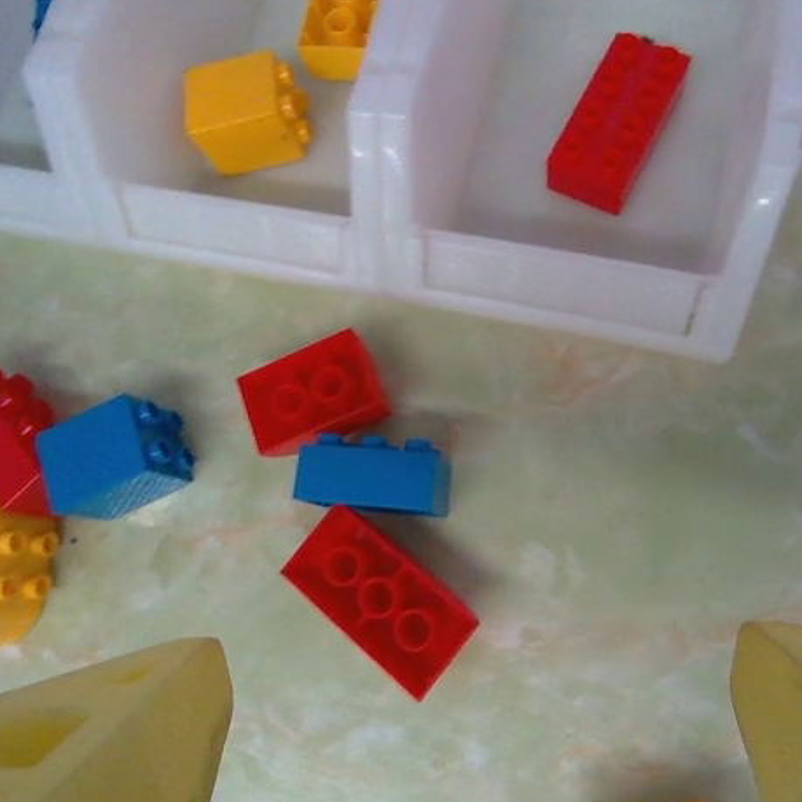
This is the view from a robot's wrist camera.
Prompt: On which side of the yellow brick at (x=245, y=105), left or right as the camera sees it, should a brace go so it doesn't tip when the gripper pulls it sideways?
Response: right

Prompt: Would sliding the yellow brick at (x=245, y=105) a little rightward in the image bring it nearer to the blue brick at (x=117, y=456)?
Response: no

